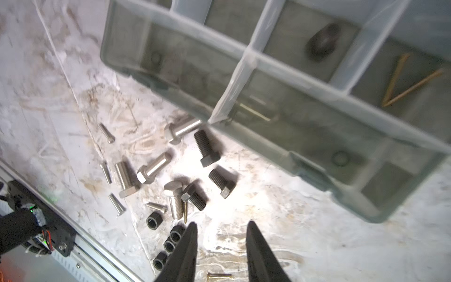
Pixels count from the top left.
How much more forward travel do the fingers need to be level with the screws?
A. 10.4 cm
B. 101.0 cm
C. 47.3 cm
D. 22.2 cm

A. 10.4 cm

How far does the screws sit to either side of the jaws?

1.7 cm to the left

